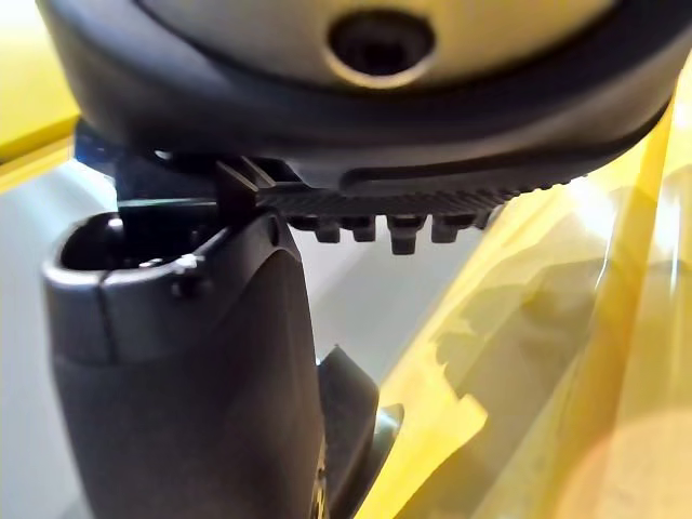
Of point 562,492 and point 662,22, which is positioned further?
point 562,492

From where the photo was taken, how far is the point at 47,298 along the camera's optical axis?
4.0 centimetres

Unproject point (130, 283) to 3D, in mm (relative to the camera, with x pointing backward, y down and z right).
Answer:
(-39, 2, -27)

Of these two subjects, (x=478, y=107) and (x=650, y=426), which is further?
(x=650, y=426)

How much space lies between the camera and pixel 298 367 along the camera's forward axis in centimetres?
6.6

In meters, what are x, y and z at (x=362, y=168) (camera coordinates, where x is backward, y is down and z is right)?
(-0.059, -0.017, 0.002)

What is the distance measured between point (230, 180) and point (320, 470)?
70mm

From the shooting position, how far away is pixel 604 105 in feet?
0.161

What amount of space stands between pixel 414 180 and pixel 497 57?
2.2 cm

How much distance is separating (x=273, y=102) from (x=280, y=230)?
23 millimetres

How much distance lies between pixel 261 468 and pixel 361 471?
0.181ft

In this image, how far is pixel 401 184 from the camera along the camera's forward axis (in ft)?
0.202

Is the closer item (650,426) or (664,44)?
(664,44)

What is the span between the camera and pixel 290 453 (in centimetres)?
6.4

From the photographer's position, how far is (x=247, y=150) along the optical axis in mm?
53

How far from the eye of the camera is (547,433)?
0.140 metres

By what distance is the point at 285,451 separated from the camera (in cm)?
6.3

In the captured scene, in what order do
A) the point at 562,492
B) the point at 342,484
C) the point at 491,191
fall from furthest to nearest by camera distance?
the point at 562,492 > the point at 342,484 > the point at 491,191

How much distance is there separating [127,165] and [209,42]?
25 millimetres

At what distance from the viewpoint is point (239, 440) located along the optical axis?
0.172 feet

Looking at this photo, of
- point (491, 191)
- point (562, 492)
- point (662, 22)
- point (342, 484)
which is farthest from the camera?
point (562, 492)

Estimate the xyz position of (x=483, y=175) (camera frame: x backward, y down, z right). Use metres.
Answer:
(-0.061, -0.016, 0.024)
